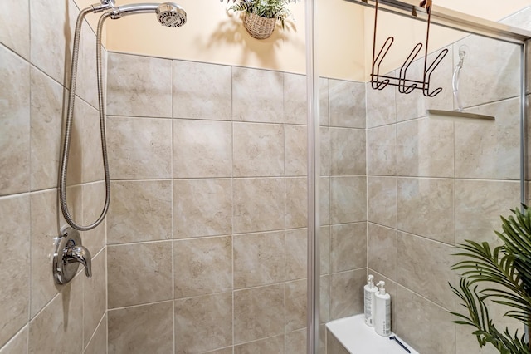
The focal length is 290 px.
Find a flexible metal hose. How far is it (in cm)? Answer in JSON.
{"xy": [70, 121], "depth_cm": 84.6}
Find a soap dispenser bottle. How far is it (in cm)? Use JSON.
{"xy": [382, 311], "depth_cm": 133.8}
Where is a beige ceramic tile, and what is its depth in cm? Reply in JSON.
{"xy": [45, 130], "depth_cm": 77.3}
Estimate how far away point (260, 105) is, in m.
1.424
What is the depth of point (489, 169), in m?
1.095
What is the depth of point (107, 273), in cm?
121.4
